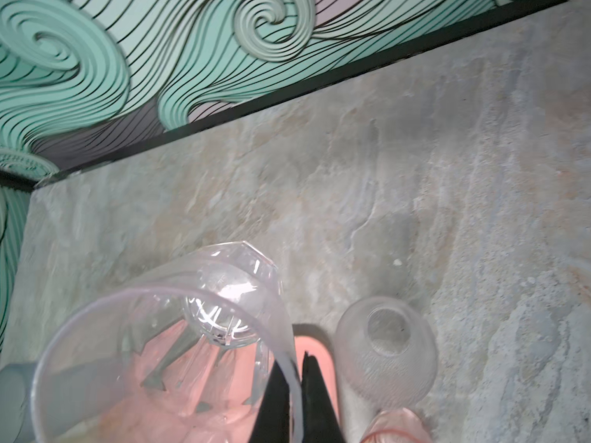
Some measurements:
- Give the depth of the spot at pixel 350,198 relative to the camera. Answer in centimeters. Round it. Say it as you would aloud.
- Thirty-five centimetres
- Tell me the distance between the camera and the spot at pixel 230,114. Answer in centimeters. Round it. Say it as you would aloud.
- Forty-eight centimetres
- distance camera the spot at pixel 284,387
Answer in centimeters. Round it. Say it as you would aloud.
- Eight centimetres
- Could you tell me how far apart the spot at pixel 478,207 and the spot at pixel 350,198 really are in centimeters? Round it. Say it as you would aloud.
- Fourteen centimetres
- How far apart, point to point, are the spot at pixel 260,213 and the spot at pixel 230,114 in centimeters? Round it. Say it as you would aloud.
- Twenty centimetres
